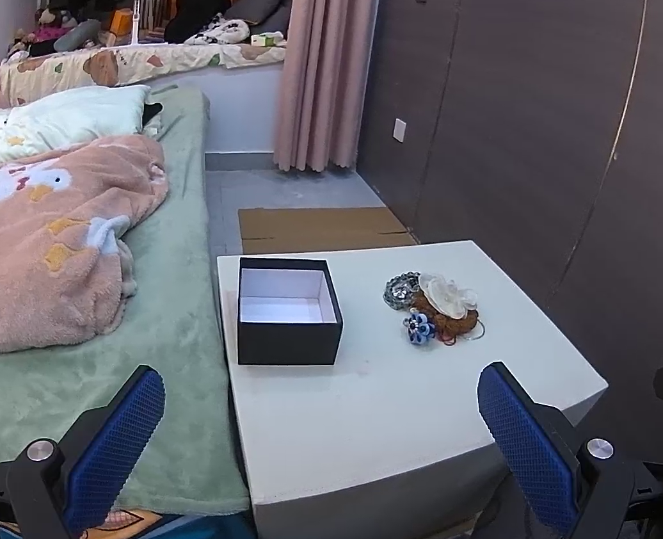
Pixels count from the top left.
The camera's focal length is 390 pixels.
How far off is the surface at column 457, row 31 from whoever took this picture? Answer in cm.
115.7 centimetres.
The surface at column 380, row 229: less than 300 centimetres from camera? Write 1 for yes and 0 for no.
1
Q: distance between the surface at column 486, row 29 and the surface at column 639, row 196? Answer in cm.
73.7 centimetres.
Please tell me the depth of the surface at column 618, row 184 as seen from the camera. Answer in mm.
688 millimetres.
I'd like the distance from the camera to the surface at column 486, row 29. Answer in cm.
102.0 centimetres.
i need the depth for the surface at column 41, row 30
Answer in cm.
164.7 centimetres.
